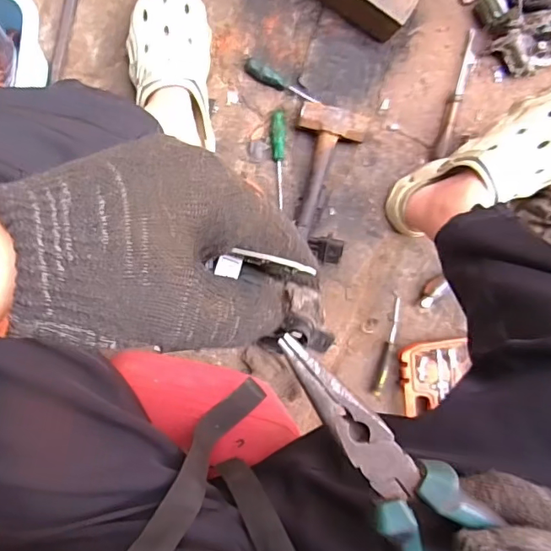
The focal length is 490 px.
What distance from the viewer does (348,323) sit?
31.76 inches

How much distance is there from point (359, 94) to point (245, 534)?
2.006 feet

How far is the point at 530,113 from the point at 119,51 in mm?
536

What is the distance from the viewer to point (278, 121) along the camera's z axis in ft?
2.41

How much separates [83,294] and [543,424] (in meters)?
0.34

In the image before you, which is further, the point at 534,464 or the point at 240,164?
the point at 240,164

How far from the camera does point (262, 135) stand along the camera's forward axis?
0.74 m

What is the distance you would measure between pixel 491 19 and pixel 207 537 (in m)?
0.76

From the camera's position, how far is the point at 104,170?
161 millimetres

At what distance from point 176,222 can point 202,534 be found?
322 mm

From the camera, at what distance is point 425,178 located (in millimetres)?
729

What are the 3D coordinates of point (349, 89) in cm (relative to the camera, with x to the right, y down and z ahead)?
(9.8, -26.3, 75.5)

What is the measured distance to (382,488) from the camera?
0.738ft

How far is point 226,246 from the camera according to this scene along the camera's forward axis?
17.8 cm

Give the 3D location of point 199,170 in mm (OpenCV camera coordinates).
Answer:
(-27, -36, 169)

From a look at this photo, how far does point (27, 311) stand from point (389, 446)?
0.16 m

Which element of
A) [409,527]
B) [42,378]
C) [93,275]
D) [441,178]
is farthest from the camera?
[441,178]

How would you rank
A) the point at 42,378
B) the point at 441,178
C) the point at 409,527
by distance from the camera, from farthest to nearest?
1. the point at 441,178
2. the point at 42,378
3. the point at 409,527

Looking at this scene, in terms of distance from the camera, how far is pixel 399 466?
0.738 ft

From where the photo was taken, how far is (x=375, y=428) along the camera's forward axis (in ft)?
0.73

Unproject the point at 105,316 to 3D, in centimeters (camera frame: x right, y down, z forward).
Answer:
(-5.7, 1.4, 15.4)

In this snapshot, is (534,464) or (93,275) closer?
(93,275)

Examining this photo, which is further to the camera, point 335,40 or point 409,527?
point 335,40
